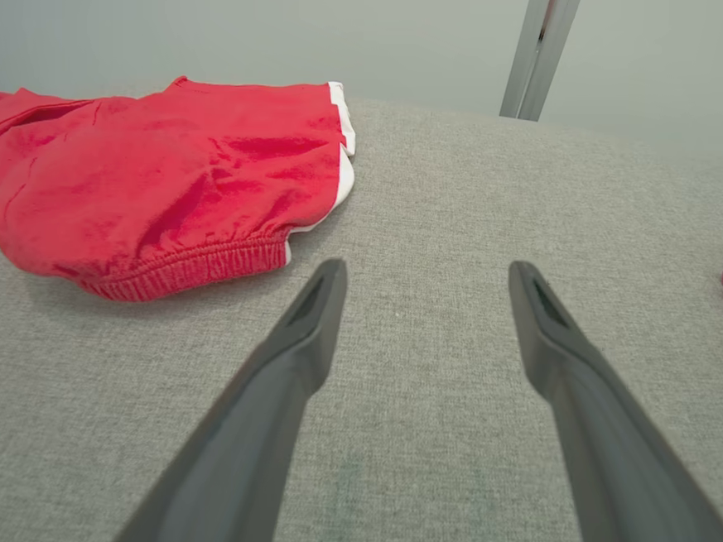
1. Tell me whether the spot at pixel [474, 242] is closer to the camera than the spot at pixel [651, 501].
No.
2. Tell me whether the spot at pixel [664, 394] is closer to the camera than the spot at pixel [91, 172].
Yes.
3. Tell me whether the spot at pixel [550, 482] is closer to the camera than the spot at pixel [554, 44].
Yes.
